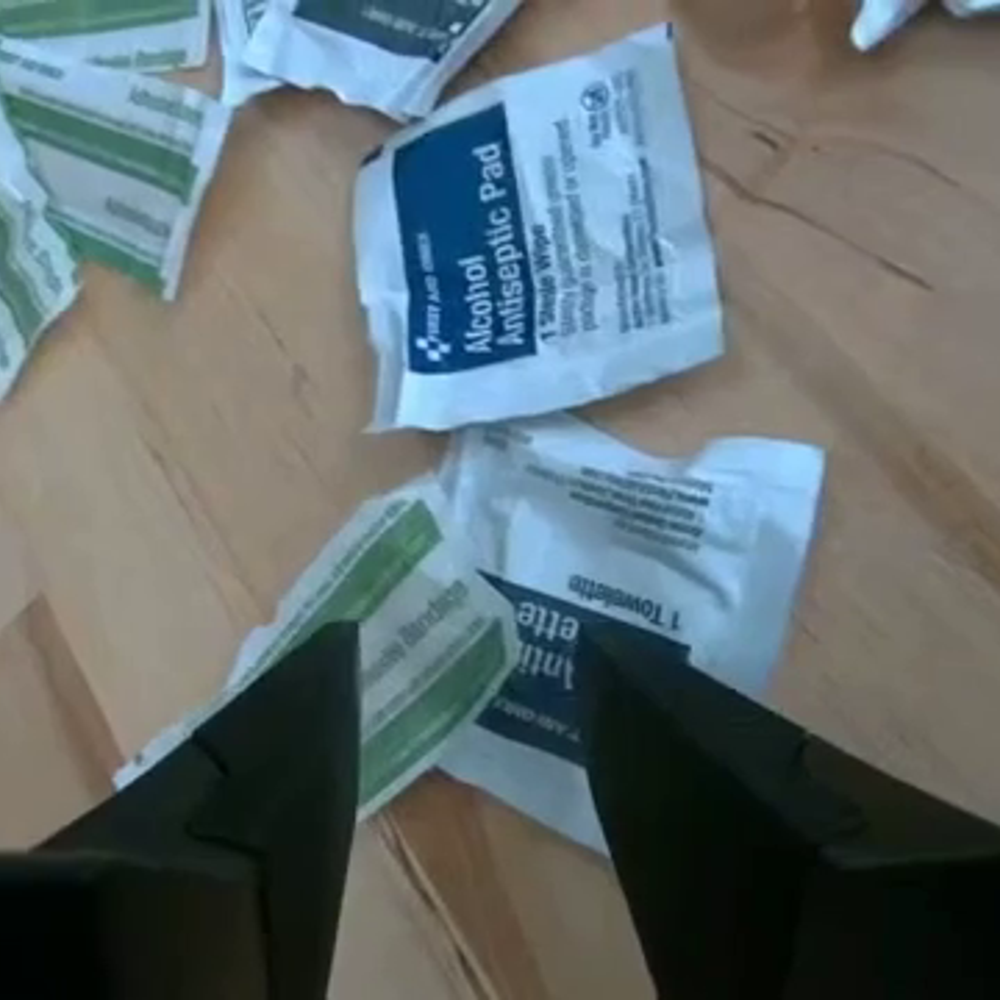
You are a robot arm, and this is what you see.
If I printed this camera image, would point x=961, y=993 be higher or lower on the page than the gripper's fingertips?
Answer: Point x=961, y=993 is lower in the camera image.
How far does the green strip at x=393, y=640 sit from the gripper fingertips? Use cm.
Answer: My estimate: 2.9 cm.
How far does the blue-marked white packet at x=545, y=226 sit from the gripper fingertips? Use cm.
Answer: My estimate: 5.8 cm.
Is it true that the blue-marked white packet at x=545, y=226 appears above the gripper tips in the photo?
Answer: Yes.
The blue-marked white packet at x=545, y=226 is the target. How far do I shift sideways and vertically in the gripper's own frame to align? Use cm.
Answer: Move the gripper 1.0 cm to the right and 4.7 cm up.
